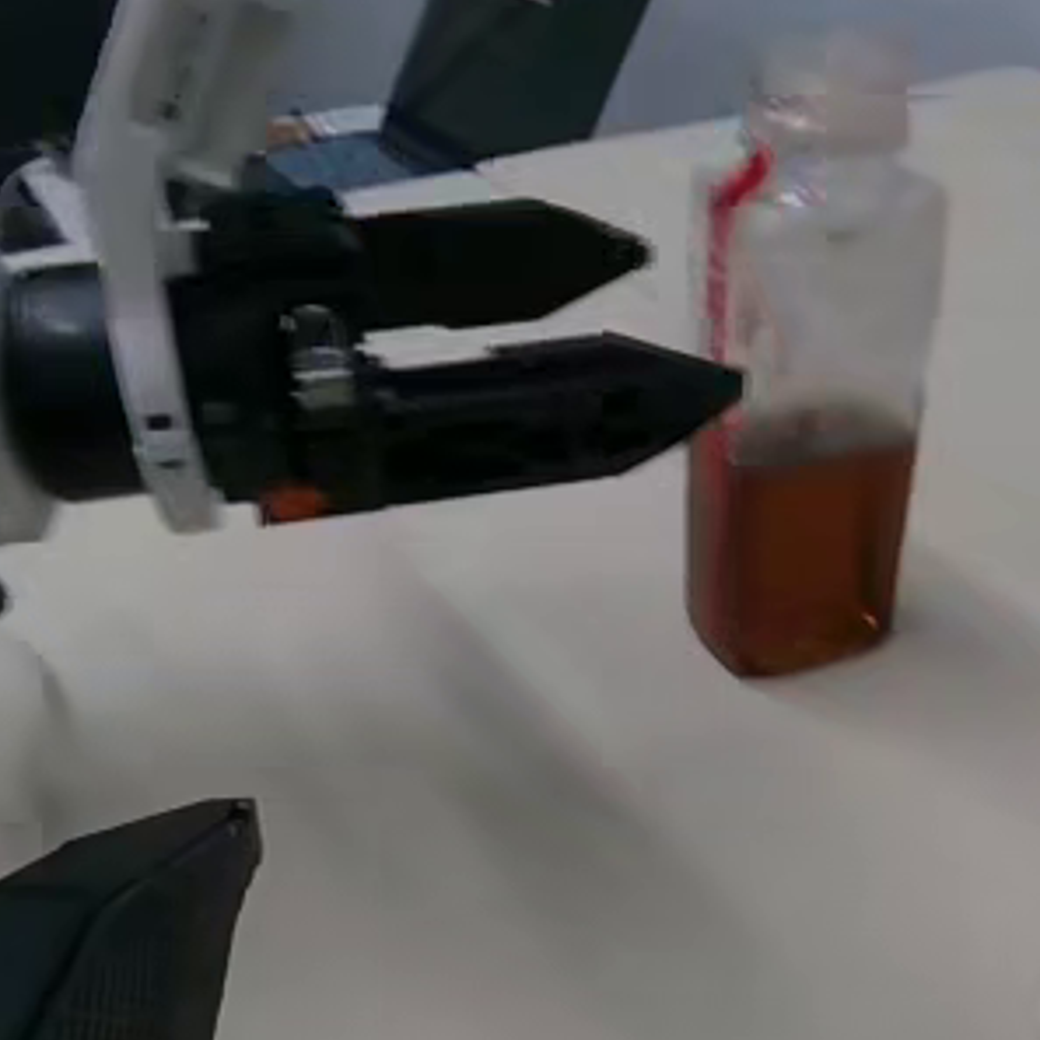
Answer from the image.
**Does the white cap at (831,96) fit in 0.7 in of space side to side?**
no

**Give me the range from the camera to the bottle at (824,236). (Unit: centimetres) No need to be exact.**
31 cm

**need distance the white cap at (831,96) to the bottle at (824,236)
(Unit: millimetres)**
29 mm

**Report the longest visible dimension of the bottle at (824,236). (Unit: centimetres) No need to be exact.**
16 cm

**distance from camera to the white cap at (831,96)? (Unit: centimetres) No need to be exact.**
30 cm

